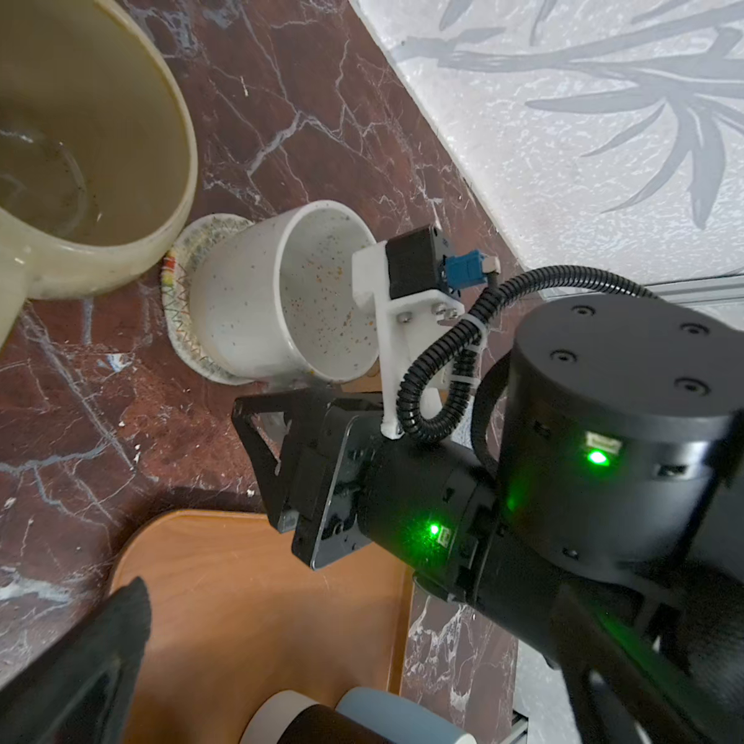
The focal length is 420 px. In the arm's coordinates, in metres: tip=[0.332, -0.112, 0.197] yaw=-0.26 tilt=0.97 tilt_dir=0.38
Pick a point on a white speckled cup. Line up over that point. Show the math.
White speckled cup: at (271, 302)
Going straight down, the gripper lands at: (65, 491)
Offset right in the image ≈ 0.051 m
Offset up in the image ≈ 0.086 m
Image right, in the arm's axes = (cos(yaw), sin(yaw)) = (cos(-0.26), sin(-0.26)) = (0.966, -0.257)
Image up, in the arm's axes = (-sin(yaw), cos(yaw)) = (0.257, 0.966)
Move = offset right × image right + offset up × image up = 0.051 × (0.966, -0.257) + 0.086 × (0.257, 0.966) = (0.071, 0.070) m
New position = tip + move = (0.332, -0.112) + (0.071, 0.070) = (0.403, -0.042) m
Distance to move = √(0.071² + 0.070²) = 0.100 m
Already lined up (within 0.02 m)? 0.100 ≥ 0.02, so no
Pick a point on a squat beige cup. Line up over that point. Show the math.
Squat beige cup: at (13, 147)
Going straight down, the gripper lands at: (65, 491)
Offset right in the image ≈ -0.029 m
Offset up in the image ≈ 0.153 m
Image right, in the arm's axes = (cos(yaw), sin(yaw)) = (cos(-0.26), sin(-0.26)) = (0.966, -0.257)
Image up, in the arm's axes = (-sin(yaw), cos(yaw)) = (0.257, 0.966)
Move = offset right × image right + offset up × image up = -0.029 × (0.966, -0.257) + 0.153 × (0.257, 0.966) = (0.011, 0.155) m
New position = tip + move = (0.332, -0.112) + (0.011, 0.155) = (0.343, 0.043) m
Distance to move = √(0.011² + 0.155²) = 0.155 m
Already lined up (within 0.02 m)? 0.155 ≥ 0.02, so no
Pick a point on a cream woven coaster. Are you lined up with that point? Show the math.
Cream woven coaster: at (178, 290)
Going straight down, the gripper lands at: (65, 491)
Offset right in the image ≈ 0.053 m
Offset up in the image ≈ 0.105 m
Image right, in the arm's axes = (cos(yaw), sin(yaw)) = (cos(-0.26), sin(-0.26)) = (0.966, -0.257)
Image up, in the arm's axes = (-sin(yaw), cos(yaw)) = (0.257, 0.966)
Move = offset right × image right + offset up × image up = 0.053 × (0.966, -0.257) + 0.105 × (0.257, 0.966) = (0.078, 0.088) m
New position = tip + move = (0.332, -0.112) + (0.078, 0.088) = (0.410, -0.024) m
Distance to move = √(0.078² + 0.088²) = 0.118 m
Lined up (within 0.02 m)? 0.118 ≥ 0.02, so no
